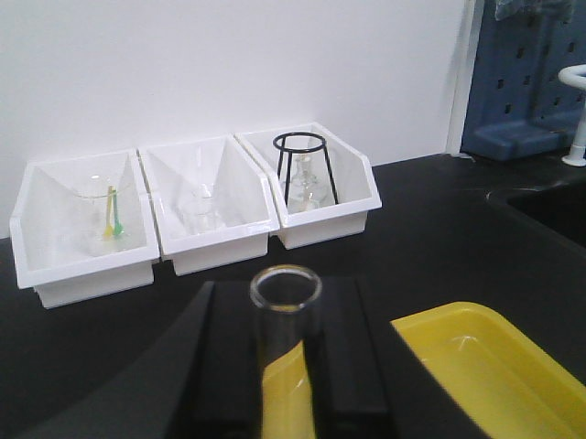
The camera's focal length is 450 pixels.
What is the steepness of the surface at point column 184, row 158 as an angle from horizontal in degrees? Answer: around 84 deg
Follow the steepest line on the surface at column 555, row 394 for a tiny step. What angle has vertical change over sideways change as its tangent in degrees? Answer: around 69 deg
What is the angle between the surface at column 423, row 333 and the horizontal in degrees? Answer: around 74 deg
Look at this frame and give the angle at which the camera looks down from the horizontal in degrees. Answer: around 30 deg
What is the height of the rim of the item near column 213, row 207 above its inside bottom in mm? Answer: around 105 millimetres
